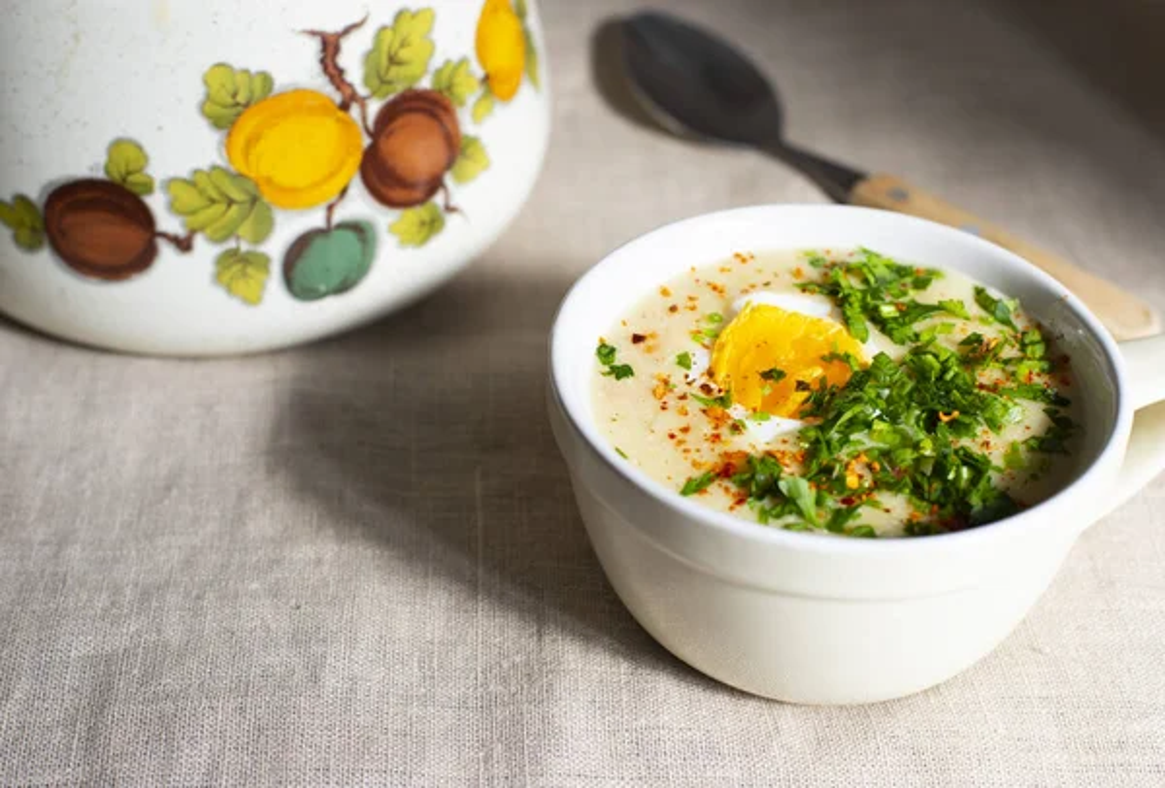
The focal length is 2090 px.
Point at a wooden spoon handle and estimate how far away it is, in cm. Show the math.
Position in the image: (1070, 276)
Opposite edges: (865, 179), (1160, 327)
Size in the image = sqrt((1160 - 865)^2 + (327 - 179)^2) = 330 px
Real size ≈ 7.7 cm
Distance from the camera = focal length * real size / size in the image = 2090 * 7.7 / 330 = 48.8 cm
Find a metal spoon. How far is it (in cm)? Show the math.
Position in the image: (756, 121)
Opposite edges: (624, 43), (1160, 330)
Size in the image = sqrt((1160 - 624)^2 + (330 - 43)^2) = 608 px
Real size ≈ 17.6 cm
Distance from the camera = focal length * real size / size in the image = 2090 * 17.6 / 608 = 60.5 cm
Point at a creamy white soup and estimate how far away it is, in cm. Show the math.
Position in the image: (839, 393)
Opposite edges: (595, 369), (1072, 420)
Size in the image = sqrt((1072 - 595)^2 + (420 - 369)^2) = 480 px
Real size ≈ 9.5 cm
Distance from the camera = focal length * real size / size in the image = 2090 * 9.5 / 480 = 41.4 cm
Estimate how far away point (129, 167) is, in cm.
44.8
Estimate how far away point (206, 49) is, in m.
0.436
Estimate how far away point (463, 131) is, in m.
0.479
